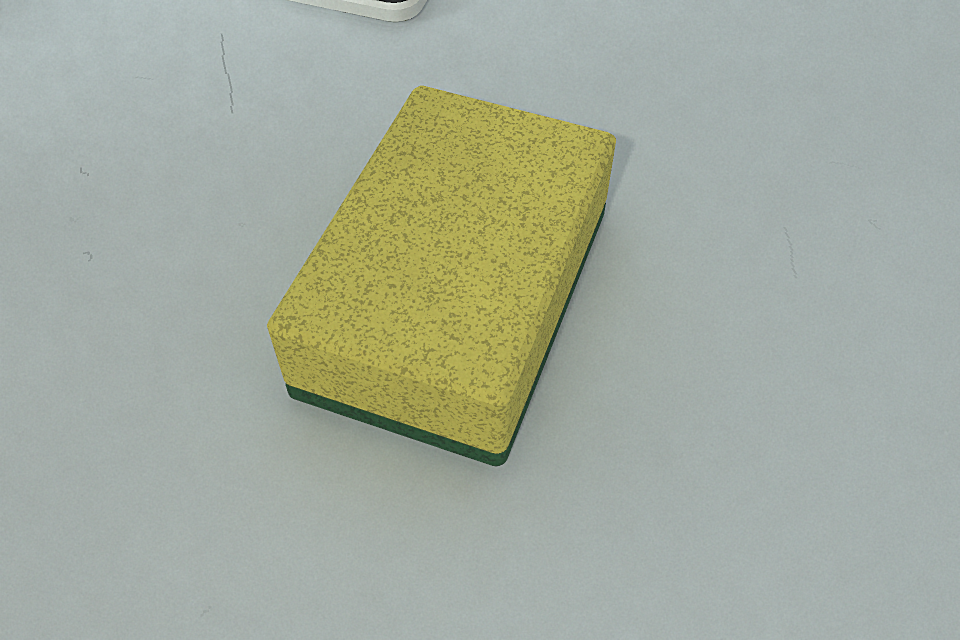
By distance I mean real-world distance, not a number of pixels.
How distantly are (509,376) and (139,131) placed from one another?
172mm

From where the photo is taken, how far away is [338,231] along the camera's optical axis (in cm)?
24.0

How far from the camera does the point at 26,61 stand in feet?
1.086

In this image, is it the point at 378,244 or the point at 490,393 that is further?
the point at 378,244

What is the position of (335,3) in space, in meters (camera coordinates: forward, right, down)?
(0.344, -0.054, -0.117)

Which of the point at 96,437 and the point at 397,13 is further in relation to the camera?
the point at 397,13

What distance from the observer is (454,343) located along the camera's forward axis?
220 millimetres

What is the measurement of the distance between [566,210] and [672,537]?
8.7 centimetres

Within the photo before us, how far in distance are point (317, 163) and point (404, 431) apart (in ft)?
0.349

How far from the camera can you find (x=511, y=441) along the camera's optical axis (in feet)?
0.774

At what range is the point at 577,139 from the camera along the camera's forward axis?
0.260m

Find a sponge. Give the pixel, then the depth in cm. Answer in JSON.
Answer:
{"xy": [446, 273], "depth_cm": 23.2}

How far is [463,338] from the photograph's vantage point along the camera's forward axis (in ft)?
0.723

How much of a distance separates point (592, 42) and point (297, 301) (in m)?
0.171

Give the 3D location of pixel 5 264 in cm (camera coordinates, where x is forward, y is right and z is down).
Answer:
(27.6, -14.1, -1.7)

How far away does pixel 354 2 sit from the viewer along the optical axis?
1.118 feet

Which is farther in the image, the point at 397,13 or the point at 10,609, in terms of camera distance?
the point at 397,13

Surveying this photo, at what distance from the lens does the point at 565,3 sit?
1.154 feet
